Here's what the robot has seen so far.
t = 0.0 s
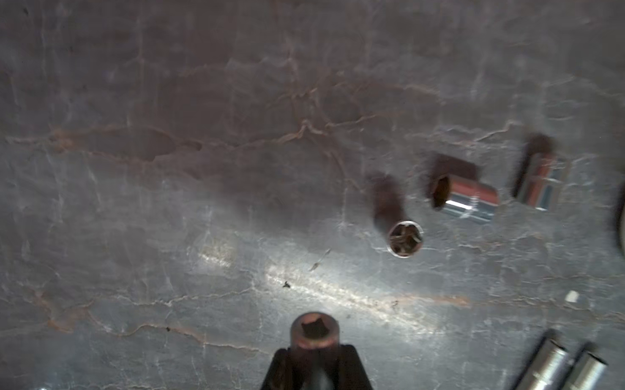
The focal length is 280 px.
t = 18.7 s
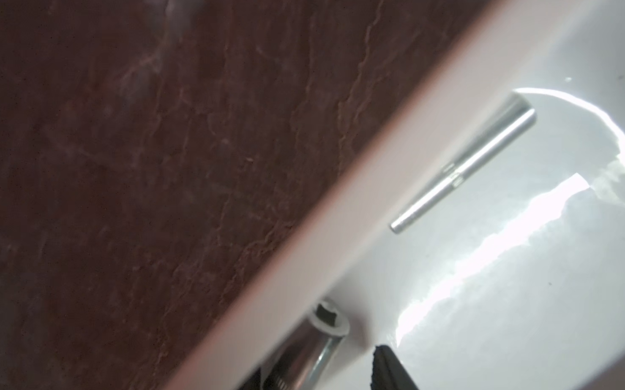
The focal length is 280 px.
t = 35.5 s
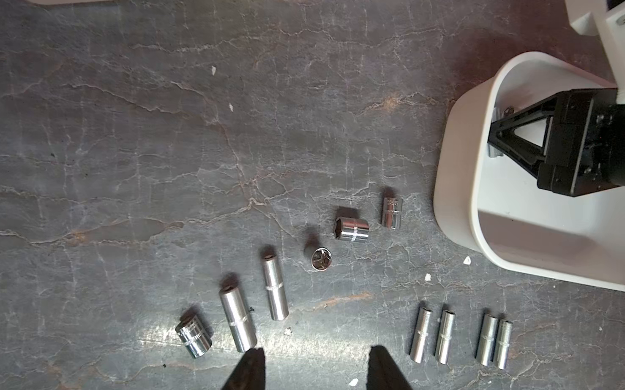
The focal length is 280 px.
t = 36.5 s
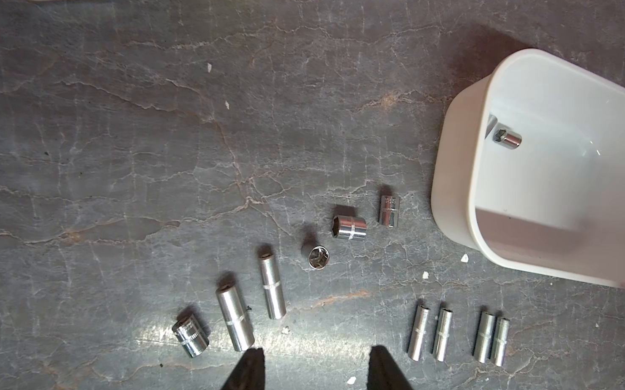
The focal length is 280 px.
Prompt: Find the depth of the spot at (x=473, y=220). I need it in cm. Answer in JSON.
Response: {"answer_cm": 21}

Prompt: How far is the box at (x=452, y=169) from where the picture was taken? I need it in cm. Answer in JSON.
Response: {"answer_cm": 24}

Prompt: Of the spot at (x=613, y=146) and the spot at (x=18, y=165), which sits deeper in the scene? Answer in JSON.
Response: {"answer": "spot at (x=613, y=146)"}

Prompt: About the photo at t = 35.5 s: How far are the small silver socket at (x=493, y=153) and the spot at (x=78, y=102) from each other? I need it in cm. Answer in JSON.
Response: {"answer_cm": 36}

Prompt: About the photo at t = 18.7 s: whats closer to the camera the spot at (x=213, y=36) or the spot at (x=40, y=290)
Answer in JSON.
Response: {"answer": "spot at (x=213, y=36)"}

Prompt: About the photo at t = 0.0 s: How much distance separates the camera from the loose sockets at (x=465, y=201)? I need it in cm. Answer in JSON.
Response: {"answer_cm": 14}

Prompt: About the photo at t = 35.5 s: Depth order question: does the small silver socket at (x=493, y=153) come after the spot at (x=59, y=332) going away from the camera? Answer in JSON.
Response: {"answer": true}

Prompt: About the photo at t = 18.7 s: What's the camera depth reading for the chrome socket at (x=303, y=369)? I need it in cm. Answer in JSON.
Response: {"answer_cm": 9}

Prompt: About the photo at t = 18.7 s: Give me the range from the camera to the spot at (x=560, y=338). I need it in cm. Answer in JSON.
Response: {"answer_cm": 10}

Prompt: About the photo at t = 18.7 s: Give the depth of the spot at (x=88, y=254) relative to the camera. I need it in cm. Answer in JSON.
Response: {"answer_cm": 11}

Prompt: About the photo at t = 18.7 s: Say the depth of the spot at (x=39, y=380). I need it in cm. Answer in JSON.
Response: {"answer_cm": 12}

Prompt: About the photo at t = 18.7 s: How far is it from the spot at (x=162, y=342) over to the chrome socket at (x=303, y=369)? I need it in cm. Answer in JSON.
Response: {"answer_cm": 6}

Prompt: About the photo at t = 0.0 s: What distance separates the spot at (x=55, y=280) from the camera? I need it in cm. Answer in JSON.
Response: {"answer_cm": 16}

